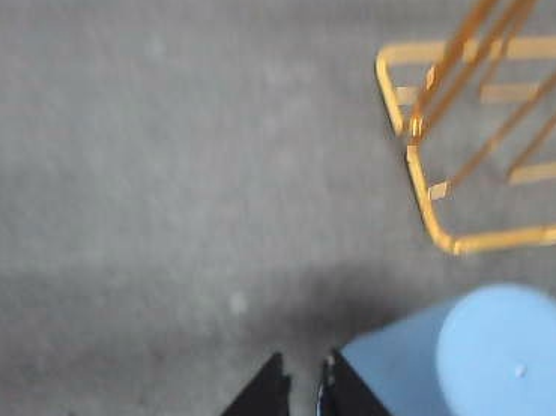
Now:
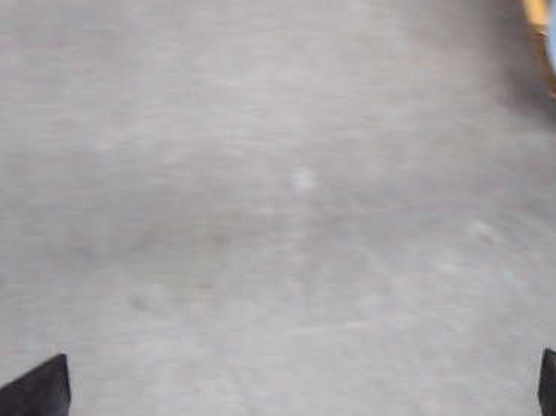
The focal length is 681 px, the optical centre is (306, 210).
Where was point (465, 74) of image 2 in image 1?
[376, 218]
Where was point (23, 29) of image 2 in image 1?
out of view
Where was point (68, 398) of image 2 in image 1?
on the gripper
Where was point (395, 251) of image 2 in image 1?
hidden
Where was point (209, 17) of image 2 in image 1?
[158, 163]
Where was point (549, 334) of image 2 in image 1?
out of view
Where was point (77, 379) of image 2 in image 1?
out of view
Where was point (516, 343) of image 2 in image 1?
out of view
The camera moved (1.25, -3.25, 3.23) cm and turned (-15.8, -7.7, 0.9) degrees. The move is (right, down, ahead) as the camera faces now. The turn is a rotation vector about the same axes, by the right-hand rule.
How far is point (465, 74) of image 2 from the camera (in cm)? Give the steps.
Same point in image 1: (376, 218)
Lens distortion: small
Corrected for the turn = (376, 218) rotated by (15.8, 7.7, -0.9) degrees = (474, 22)
Shift in y = 22 - 74 = -52 px
Pixels from centre = 22 - 210 = -188 px
Depth = (focal length × move down - pixels from centre × move ahead) / shift = (681 × (-3.25) - (-188) × 3.23) / (-52) = (-2213.25 - (-607.24)) / (-52) = -1606.01 / (-52) = 30.9 cm
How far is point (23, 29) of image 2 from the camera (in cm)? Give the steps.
Same point in image 1: out of view, so can't triangulate
Estimated depth ≈ 29.9 cm
